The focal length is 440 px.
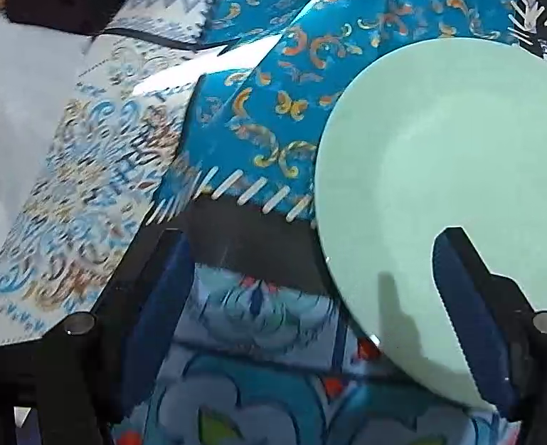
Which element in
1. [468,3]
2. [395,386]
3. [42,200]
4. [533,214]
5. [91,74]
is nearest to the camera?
[395,386]

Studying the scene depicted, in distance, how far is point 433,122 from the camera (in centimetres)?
19.1

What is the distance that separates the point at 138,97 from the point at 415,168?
0.190 m

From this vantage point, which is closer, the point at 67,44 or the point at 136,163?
the point at 136,163

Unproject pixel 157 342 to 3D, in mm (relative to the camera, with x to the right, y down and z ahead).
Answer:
(-25, 27, 90)

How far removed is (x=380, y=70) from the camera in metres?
0.186

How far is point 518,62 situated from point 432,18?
54 mm

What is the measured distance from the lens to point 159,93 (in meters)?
0.270

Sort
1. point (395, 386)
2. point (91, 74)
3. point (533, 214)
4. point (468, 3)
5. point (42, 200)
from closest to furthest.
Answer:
point (395, 386)
point (533, 214)
point (468, 3)
point (42, 200)
point (91, 74)

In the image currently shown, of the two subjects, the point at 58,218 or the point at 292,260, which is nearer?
the point at 292,260

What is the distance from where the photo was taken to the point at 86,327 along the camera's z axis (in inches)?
3.04

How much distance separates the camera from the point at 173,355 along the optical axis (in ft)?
0.474

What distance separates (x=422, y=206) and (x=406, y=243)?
19 millimetres

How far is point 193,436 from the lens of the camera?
0.137 m

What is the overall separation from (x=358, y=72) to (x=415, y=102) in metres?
0.031

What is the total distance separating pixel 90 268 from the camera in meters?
0.208

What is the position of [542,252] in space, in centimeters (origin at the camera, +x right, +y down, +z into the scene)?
(11.8, 1.9, 16.9)

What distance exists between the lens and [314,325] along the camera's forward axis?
0.157 meters

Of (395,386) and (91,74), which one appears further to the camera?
(91,74)

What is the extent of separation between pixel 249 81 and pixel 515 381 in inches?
6.30

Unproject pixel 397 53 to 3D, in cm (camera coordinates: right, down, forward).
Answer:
(5.8, -7.8, 18.9)

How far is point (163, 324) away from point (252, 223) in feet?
0.253

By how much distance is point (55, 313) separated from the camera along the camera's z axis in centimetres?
19.1
